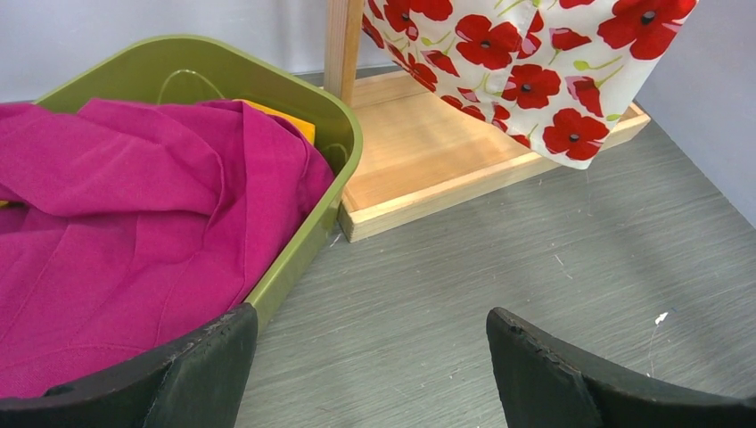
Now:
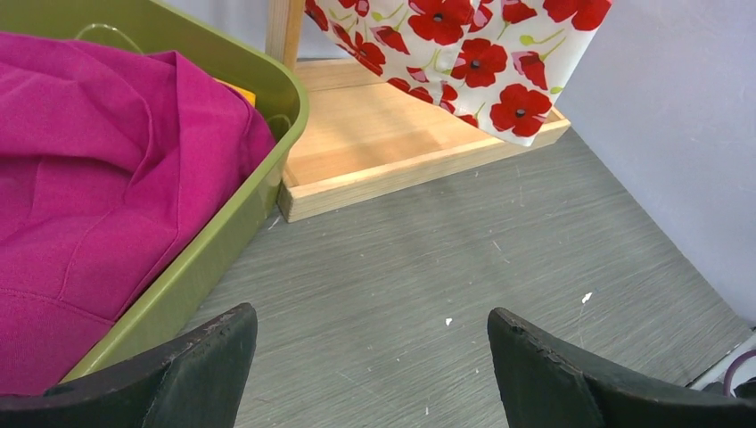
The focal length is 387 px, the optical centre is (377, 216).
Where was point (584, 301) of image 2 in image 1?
[657, 322]
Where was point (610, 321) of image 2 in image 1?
[688, 345]
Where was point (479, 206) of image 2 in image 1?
[541, 218]
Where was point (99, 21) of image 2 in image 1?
[182, 68]
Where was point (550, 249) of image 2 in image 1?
[620, 263]
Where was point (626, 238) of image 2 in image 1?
[715, 250]
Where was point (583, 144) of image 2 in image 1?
[667, 140]
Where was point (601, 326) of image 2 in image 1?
[676, 350]
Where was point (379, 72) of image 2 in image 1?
[432, 89]
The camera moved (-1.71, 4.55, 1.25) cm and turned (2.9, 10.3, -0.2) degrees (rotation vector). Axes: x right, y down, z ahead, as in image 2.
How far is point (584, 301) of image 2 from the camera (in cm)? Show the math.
Same point in image 1: (657, 322)
Lens distortion: small
With the camera's turn undone = (657, 322) rotated by (-2.9, -10.3, 0.2) degrees = (565, 332)
Disparity in y = 332 - 301 = 31 px
Pixels from centre = 332 - 216 = 116 px
Depth = (focal length * move down - pixels from centre * move ahead) / disparity = (387 * 4.55 - 116 * 1.25) / 31 = (1760.85 - 145) / 31 = 1615.85 / 31 = 52.1 cm
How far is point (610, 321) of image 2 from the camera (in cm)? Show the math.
Same point in image 1: (688, 345)
Lens distortion: small
With the camera's turn undone = (688, 345) rotated by (-2.9, -10.3, 0.2) degrees = (591, 352)
Disparity in y = 352 - 321 = 31 px
Pixels from centre = 352 - 216 = 136 px
Depth = (focal length * move down - pixels from centre * move ahead) / disparity = (387 * 4.55 - 136 * 1.25) / 31 = (1760.85 - 170) / 31 = 1590.85 / 31 = 51.3 cm
